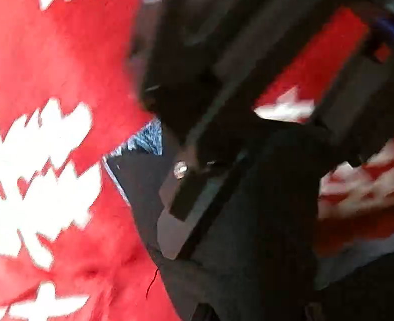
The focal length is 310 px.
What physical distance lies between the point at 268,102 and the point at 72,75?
19.0 cm

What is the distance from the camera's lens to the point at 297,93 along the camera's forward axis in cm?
27.1

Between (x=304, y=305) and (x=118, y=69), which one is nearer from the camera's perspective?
(x=304, y=305)

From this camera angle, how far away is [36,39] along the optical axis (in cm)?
27.0

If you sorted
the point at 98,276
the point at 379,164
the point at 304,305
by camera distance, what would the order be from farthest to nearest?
the point at 98,276 > the point at 379,164 > the point at 304,305

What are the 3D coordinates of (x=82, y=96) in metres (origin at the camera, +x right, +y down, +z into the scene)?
(-0.113, -0.065, 0.285)

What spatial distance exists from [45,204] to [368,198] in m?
0.347

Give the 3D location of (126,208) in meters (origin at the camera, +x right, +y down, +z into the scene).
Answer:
(-0.073, 0.047, 0.310)

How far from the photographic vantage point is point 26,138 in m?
0.298

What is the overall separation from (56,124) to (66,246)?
0.455 feet

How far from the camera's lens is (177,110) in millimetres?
90

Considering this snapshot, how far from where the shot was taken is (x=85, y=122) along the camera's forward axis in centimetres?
29.0

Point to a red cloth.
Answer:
(7,55)

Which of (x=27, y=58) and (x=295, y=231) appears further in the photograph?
(x=27, y=58)

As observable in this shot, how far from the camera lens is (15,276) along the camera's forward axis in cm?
35.2

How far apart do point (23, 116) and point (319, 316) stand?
0.324 m

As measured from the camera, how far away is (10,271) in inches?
13.68

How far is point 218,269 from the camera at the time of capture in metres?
0.106
